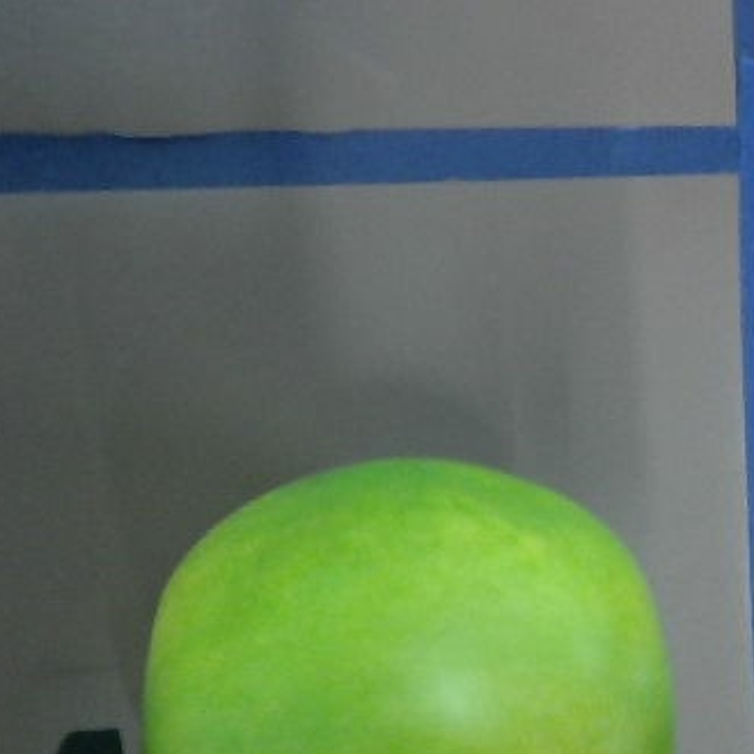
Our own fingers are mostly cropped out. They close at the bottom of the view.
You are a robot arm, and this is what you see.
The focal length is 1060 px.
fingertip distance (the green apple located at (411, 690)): 3 cm.
